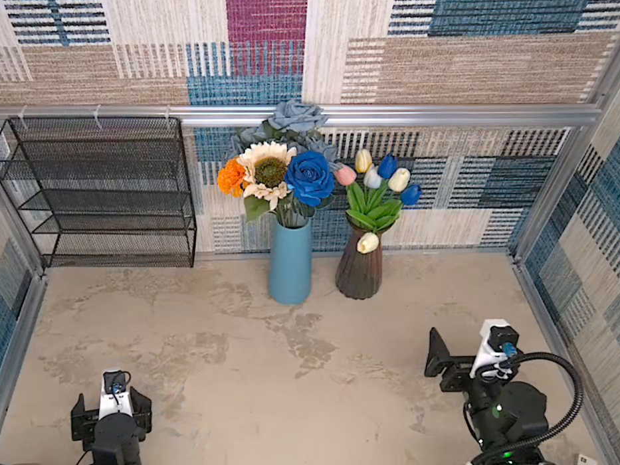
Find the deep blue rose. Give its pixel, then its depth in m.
(312, 176), 0.706 m
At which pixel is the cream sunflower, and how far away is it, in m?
(266, 171), 0.780 m
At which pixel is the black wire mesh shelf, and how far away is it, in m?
(102, 192), 1.130 m
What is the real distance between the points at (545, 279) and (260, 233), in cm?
68.9
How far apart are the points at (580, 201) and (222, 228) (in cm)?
78.2
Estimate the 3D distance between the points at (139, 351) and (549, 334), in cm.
92.1
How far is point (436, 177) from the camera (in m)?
1.14
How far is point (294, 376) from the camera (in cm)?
102.5
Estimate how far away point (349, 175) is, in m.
0.97
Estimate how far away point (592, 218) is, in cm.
102.3
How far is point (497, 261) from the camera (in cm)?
124.4
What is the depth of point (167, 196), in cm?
114.0
